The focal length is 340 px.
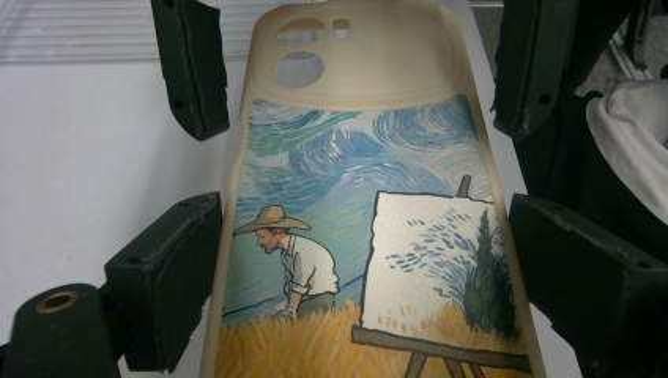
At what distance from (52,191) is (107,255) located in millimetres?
59

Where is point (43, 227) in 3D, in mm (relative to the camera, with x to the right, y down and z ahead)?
(-165, 22, 193)

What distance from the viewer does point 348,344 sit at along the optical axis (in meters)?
0.070

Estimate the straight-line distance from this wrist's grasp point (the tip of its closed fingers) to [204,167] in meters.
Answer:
0.134

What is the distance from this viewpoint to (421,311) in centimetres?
7.3

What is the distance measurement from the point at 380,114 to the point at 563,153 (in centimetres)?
23.4

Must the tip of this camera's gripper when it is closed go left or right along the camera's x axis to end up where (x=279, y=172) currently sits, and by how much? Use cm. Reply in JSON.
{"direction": "left", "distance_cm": 2.4}

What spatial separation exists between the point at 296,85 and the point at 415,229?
0.184 feet

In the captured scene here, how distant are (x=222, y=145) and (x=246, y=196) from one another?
143 mm

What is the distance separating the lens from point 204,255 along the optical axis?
0.075m

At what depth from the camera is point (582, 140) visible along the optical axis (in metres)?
0.261

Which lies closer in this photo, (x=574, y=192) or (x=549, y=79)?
(x=549, y=79)

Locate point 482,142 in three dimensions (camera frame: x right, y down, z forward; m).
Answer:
(0.041, -0.013, 0.094)

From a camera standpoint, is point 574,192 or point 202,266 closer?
point 202,266

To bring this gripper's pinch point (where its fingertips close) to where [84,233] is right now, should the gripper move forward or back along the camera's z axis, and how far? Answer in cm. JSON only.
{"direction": "forward", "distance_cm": 7.8}

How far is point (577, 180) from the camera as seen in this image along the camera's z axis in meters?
0.254

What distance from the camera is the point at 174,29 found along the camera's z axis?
0.091 metres

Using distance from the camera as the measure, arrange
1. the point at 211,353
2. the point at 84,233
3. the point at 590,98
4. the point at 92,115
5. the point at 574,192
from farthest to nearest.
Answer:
the point at 590,98, the point at 574,192, the point at 92,115, the point at 84,233, the point at 211,353

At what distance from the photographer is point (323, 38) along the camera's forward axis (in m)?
0.115

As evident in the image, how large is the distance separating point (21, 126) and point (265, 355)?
25.7 centimetres

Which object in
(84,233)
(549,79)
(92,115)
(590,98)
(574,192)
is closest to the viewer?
(549,79)

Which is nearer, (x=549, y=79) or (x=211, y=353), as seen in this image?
(x=211, y=353)

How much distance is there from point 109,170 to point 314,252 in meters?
0.188

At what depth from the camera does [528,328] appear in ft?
0.236

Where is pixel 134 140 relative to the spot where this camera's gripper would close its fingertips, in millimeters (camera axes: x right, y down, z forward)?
(-138, -39, 105)

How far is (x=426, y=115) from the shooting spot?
0.098 m

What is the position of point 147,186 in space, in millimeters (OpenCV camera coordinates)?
(-112, -2, 204)
